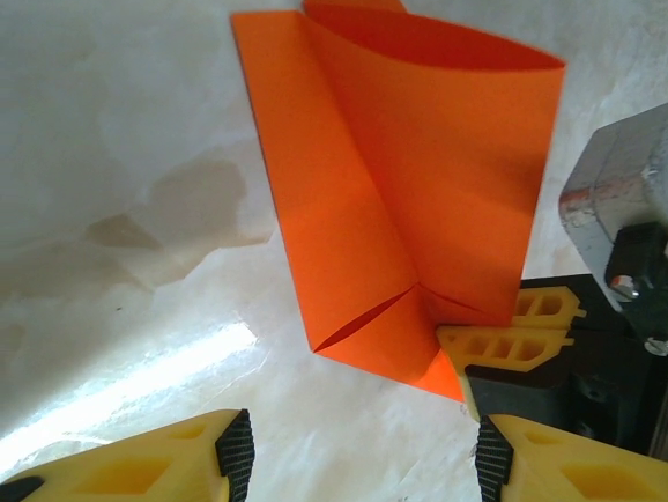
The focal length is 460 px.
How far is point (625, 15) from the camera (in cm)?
29.2
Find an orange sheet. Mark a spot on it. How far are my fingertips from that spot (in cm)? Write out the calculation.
Where the fingertips would meet: pixel (366, 434), depth: about 9.4 cm
Orange sheet: pixel (405, 125), depth: about 12.4 cm
Ahead = object depth - fingertip depth = 12.4 - 9.4 = 3.0 cm
Right of the fingertips: about 1.1 cm
Down from the fingertips: about -7.3 cm
Distance = sqrt(ahead^2 + right^2 + down^2) = sqrt(3.0^2 + 1.1^2 + (-7.3)^2) = 8.0 cm
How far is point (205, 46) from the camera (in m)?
0.109
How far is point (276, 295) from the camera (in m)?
0.138
